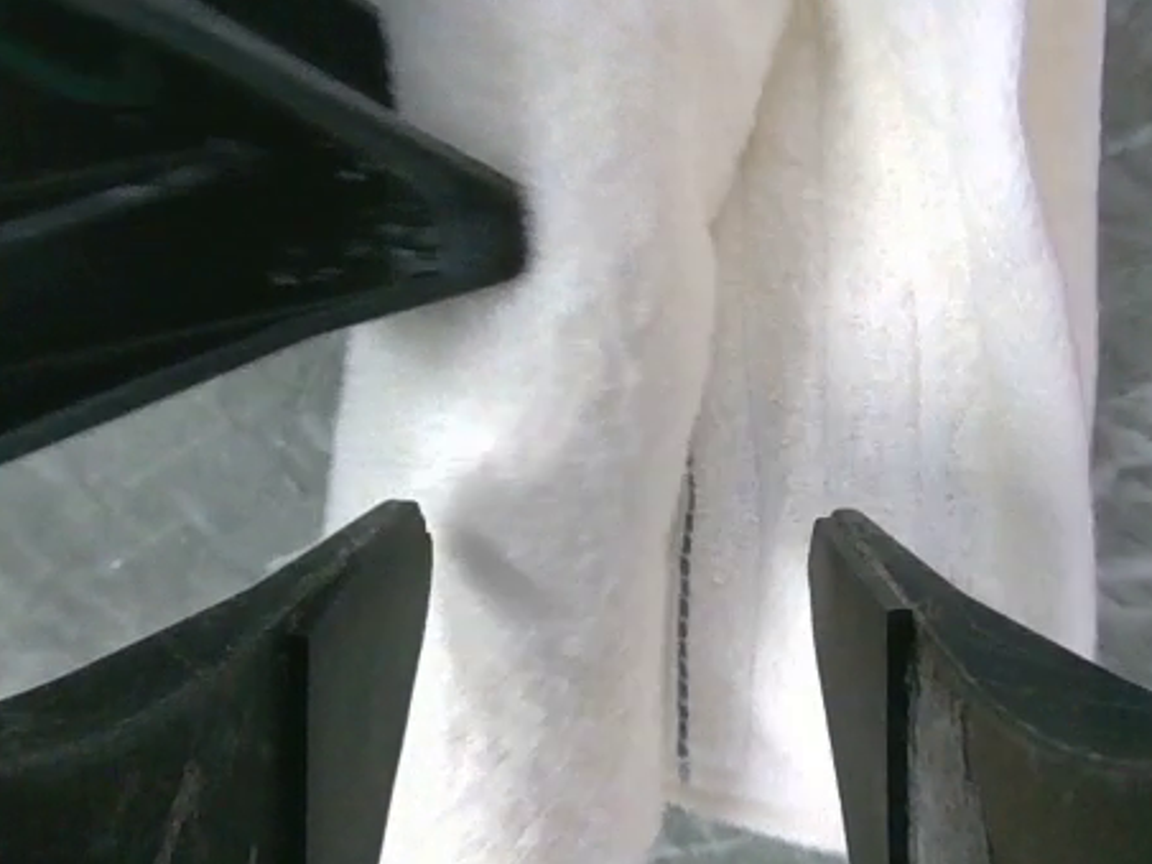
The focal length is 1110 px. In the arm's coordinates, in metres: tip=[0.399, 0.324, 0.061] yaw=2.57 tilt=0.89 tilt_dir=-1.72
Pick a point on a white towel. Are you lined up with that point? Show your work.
White towel: pixel (755, 31)
Where the gripper would land if it went straight down: (653, 520)
Offset right in the picture ≈ 0.013 m
Offset up in the picture ≈ 0.069 m
Picture right, in the arm's axes = (cos(yaw), sin(yaw)) = (cos(2.57), sin(2.57)) = (-0.841, 0.541)
Picture up, in the arm's axes = (-sin(yaw), cos(yaw)) = (-0.541, -0.841)
Move = offset right * picture right + offset up * picture up = 0.013 * (-0.841, 0.541) + 0.069 * (-0.541, -0.841) = (-0.048, -0.051) m
New position = tip + move = (0.399, 0.324) + (-0.048, -0.051) = (0.351, 0.273) m
Distance to move = sqrt((-0.048)^2 + (-0.051)^2) = 0.070 m
Lined up (within 0.02 m)? 0.070 >= 0.02, so no
